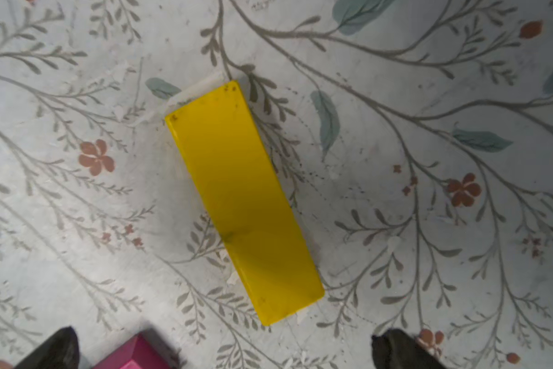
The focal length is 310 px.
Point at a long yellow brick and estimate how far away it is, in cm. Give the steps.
Pixel: (243, 201)
Edges: (199, 97), (297, 311)
Apparent size = √((297 − 199)² + (311 − 97)²) = 235 px
Real size ≈ 8.9 cm
Distance from the camera = focal length × real size ÷ apparent size = 310 × 8.9 ÷ 235 = 11.7 cm
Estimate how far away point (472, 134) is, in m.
0.138
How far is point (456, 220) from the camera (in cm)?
14.5
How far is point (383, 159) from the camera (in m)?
0.136
